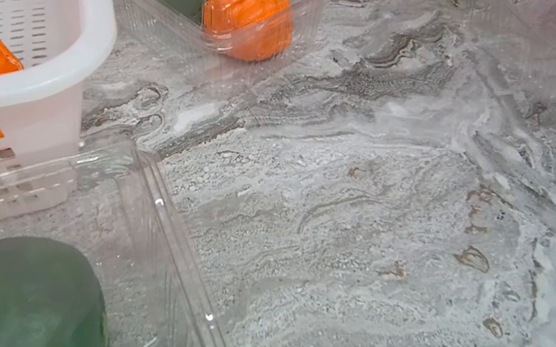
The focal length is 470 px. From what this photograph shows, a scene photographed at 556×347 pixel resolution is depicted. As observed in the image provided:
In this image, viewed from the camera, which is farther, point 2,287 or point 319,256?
point 319,256

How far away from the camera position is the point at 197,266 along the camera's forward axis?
0.767 feet

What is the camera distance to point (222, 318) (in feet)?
0.71

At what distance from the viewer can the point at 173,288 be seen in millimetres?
224

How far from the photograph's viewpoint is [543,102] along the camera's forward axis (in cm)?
34.3

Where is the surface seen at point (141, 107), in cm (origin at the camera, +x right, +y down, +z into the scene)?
(-9.3, -4.2, 30.6)

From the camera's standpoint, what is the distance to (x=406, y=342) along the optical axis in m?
0.22

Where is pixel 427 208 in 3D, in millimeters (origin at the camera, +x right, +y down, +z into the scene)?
(80, 18, 272)

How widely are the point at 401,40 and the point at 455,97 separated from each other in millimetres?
70

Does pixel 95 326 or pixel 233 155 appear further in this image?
pixel 233 155

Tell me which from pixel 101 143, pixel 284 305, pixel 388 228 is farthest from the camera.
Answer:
pixel 101 143

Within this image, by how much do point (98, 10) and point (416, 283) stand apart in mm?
189

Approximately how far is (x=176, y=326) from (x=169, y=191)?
76 mm

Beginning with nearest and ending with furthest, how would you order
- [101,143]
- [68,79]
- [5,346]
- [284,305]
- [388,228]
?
[5,346]
[68,79]
[284,305]
[388,228]
[101,143]

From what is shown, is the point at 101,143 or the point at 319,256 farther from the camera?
the point at 101,143

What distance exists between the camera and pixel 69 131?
0.656 ft

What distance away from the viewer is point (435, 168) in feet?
0.96

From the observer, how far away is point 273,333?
21.6 centimetres

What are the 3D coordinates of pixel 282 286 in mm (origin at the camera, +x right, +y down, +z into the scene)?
(0, 51, 231)

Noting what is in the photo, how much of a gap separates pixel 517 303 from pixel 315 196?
0.11m

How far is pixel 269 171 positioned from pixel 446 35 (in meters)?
0.20

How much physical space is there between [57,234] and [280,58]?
19.7cm

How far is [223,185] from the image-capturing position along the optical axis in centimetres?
26.8
